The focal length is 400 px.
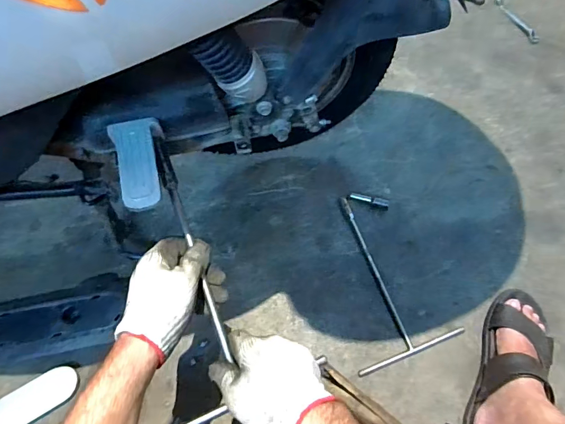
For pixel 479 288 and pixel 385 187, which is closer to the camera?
pixel 479 288

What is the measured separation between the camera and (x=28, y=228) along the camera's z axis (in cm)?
76.6

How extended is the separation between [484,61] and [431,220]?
46.6 centimetres

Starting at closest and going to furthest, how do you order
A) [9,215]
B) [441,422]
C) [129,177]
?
[129,177], [441,422], [9,215]

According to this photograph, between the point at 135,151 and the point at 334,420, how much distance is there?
33.4 centimetres

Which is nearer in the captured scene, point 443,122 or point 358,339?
point 358,339

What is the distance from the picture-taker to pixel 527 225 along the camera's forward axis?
0.74 meters

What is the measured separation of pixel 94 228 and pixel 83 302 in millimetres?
142

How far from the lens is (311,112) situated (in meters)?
0.55

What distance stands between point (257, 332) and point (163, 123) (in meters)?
0.38

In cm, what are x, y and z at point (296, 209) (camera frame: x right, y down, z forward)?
(2.8, -0.5, 76.7)

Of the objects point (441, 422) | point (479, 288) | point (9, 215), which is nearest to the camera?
point (441, 422)

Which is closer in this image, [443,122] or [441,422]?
[441,422]

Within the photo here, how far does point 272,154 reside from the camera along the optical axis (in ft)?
2.58

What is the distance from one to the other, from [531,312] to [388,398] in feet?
0.95

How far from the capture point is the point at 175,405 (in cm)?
64.9

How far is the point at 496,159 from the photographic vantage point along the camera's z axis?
78.3 centimetres

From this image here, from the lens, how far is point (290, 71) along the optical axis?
1.593ft

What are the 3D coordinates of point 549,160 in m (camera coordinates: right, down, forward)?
(0.563, -0.109, 0.793)

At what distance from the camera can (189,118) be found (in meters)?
0.49

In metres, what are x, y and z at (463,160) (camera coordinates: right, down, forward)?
(0.369, -0.105, 0.782)

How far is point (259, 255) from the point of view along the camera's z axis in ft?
2.40

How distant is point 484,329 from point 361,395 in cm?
24.7
